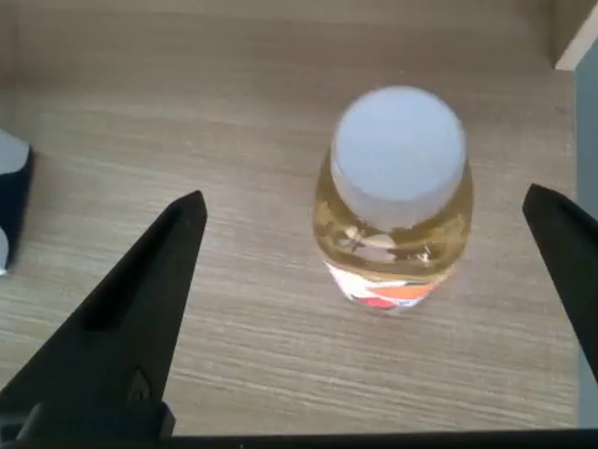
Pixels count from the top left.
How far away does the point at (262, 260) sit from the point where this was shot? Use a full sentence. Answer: The point at (262, 260) lies at roughly 0.290 m from the camera.
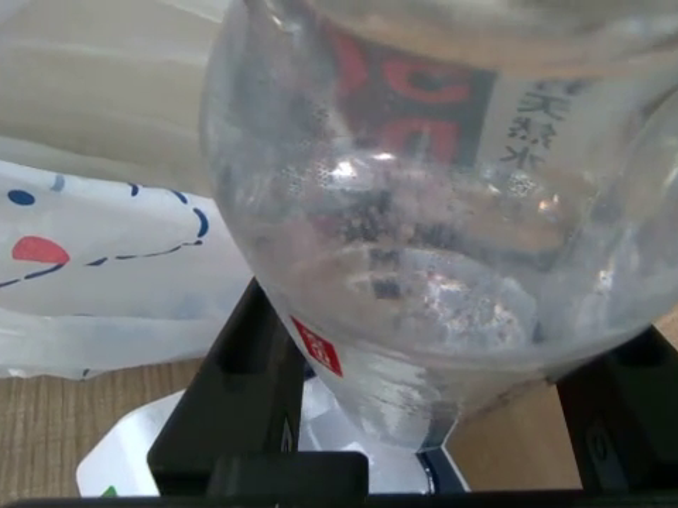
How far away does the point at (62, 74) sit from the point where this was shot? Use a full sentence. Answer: The point at (62, 74) lies at roughly 0.239 m from the camera.
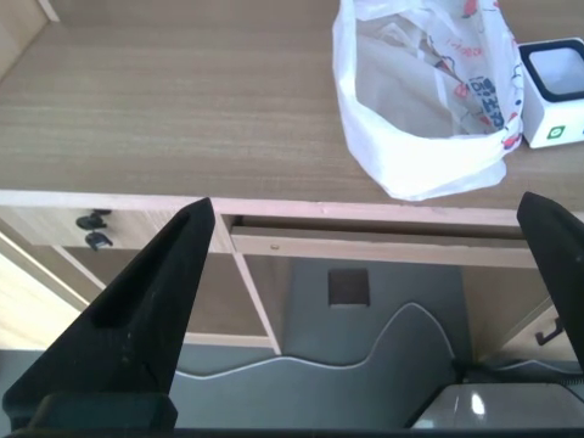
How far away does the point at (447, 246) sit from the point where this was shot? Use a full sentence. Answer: The point at (447, 246) lies at roughly 0.465 m from the camera.
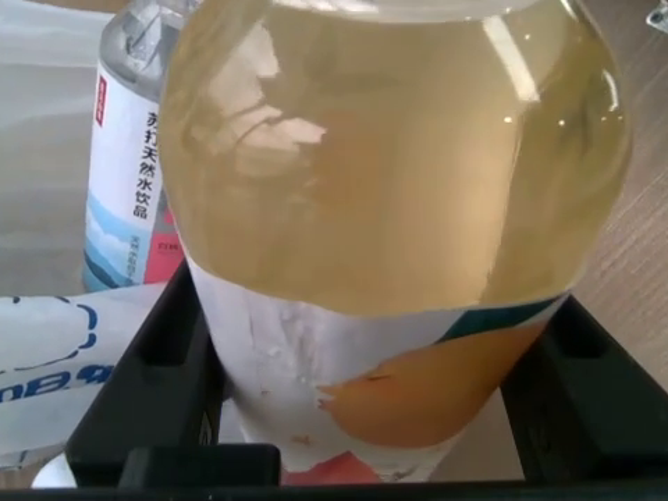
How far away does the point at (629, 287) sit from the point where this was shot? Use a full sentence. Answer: The point at (629, 287) lies at roughly 0.324 m from the camera.
